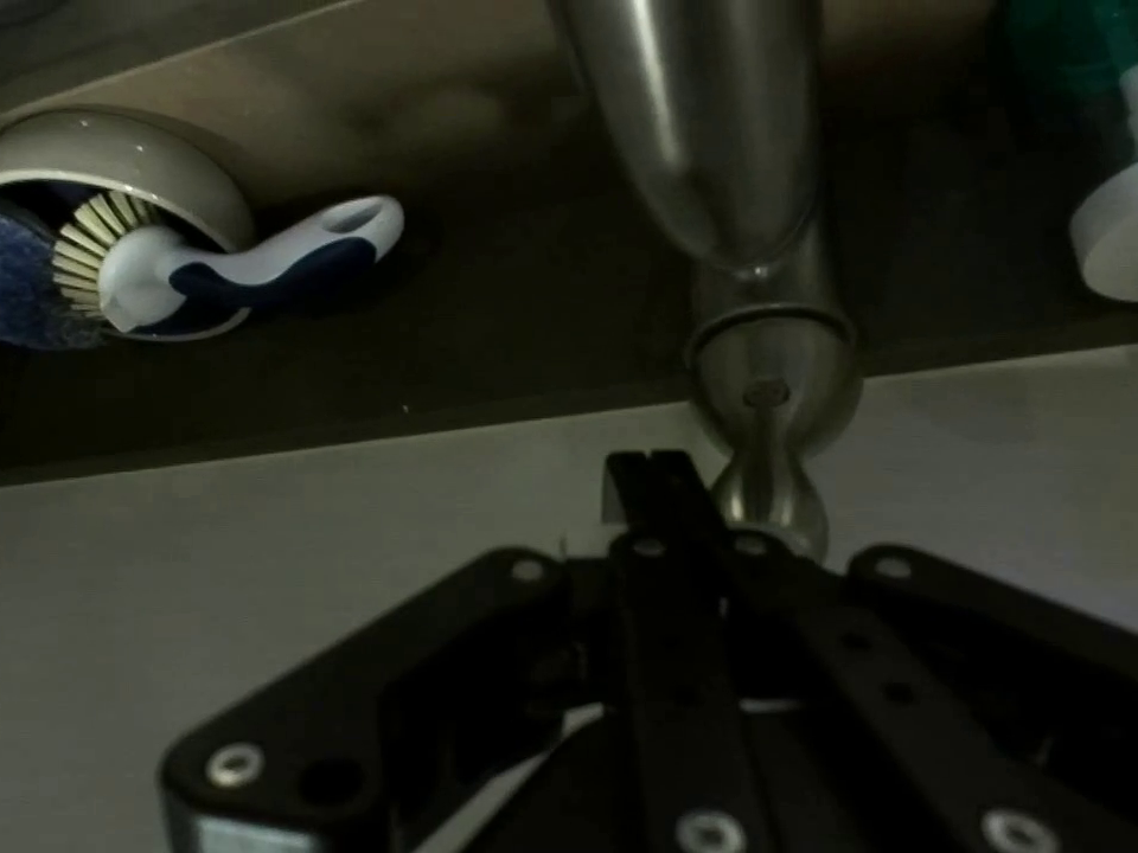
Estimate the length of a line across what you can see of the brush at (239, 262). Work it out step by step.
Real size ~ 14.2 cm
Edge pixels: (52, 260), (372, 265)
Size in pixels = sqrt((372 - 52)**2 + (265 - 260)**2) = 320 px
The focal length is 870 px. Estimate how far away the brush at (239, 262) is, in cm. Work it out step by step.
Distance = focal length * real size / size in pixels = 870 * 14.2 / 320 = 38.6 cm
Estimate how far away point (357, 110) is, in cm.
37.2
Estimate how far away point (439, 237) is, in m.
0.441
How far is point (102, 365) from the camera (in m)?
0.500
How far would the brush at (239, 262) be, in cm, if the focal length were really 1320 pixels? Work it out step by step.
Distance = focal length * real size / size in pixels = 1320 * 14.2 / 320 = 58.6 cm
